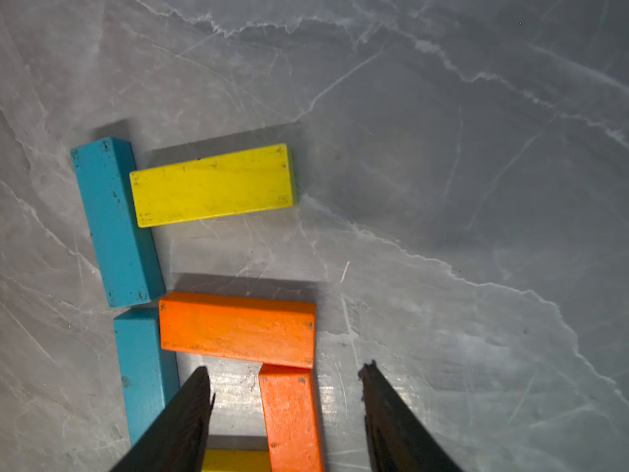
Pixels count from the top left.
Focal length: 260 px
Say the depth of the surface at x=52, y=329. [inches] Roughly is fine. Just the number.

7

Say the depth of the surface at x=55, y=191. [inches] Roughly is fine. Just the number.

6

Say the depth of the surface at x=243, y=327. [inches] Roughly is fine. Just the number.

6

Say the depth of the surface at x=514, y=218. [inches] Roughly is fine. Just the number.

5

